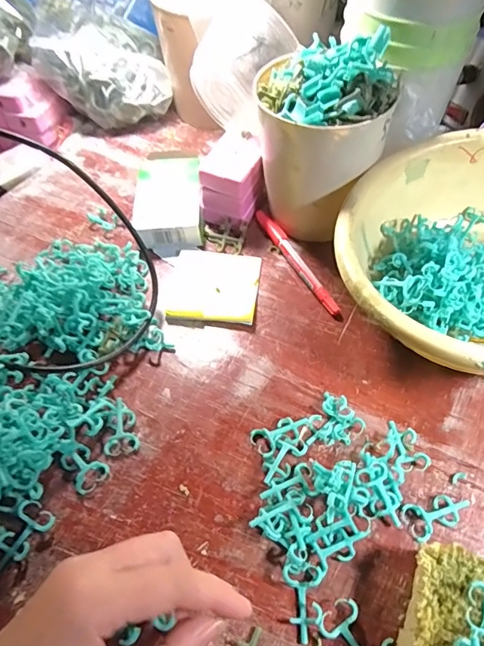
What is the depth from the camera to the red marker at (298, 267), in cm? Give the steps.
Edge pixels: (257, 210), (340, 320)
True span parallel to the image plane: about 12.7 cm
Apparent span = sqrt((340 - 257)^2 + (320 - 210)^2) = 138 px
Focal length: about 440 px
Depth = focal length * true span / apparent span = 440 * 12.7 / 138 = 40.5 cm
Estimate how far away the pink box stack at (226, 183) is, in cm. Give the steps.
Edge pixels: (231, 131), (232, 223)
True span parallel to the image plane: about 8.9 cm
Apparent span = sqrt((232 - 231)^2 + (223 - 131)^2) = 92 px
Depth = focal length * true span / apparent span = 440 * 8.9 / 92 = 42.6 cm
